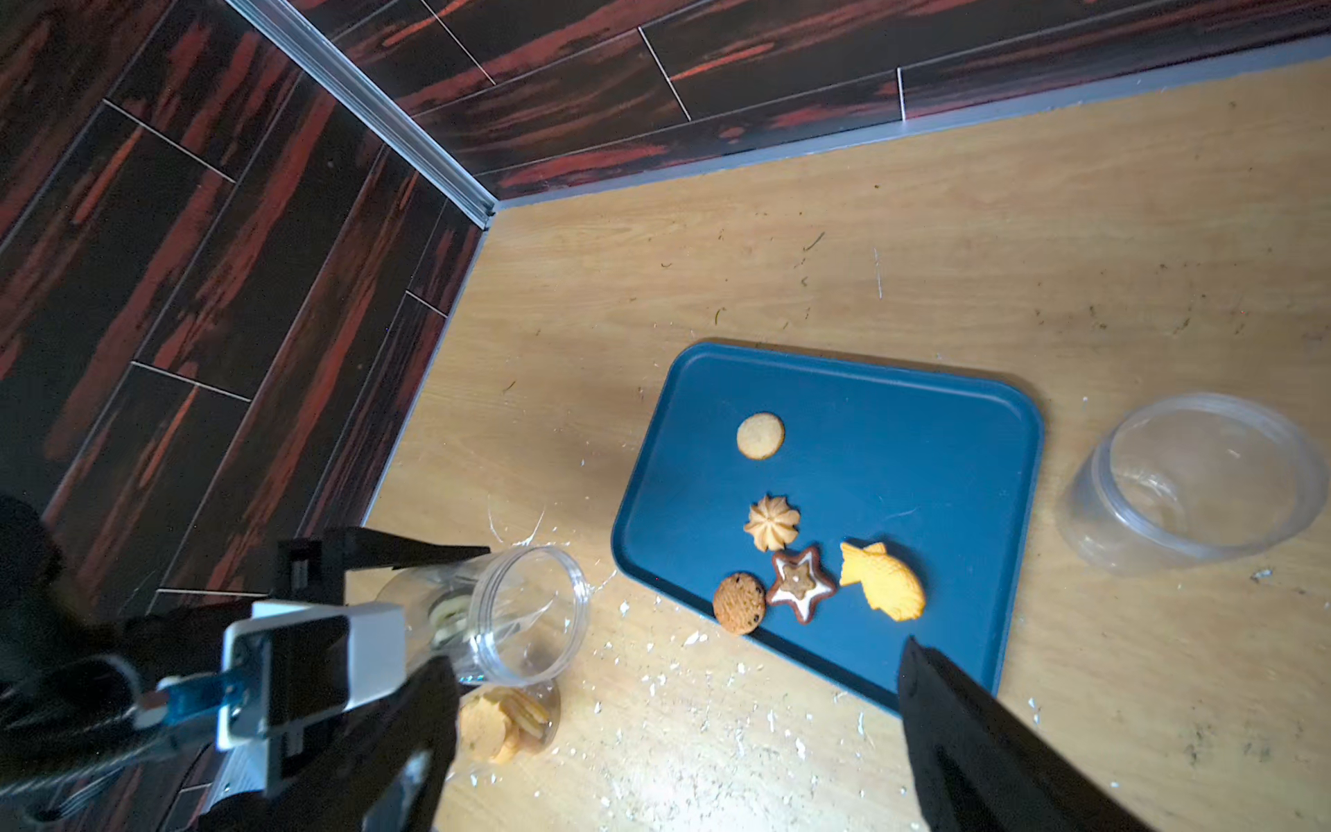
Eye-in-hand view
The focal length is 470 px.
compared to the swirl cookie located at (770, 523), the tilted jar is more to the left in this shot.
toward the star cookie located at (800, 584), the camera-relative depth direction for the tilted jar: farther
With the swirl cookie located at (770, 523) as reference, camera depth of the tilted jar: closer.
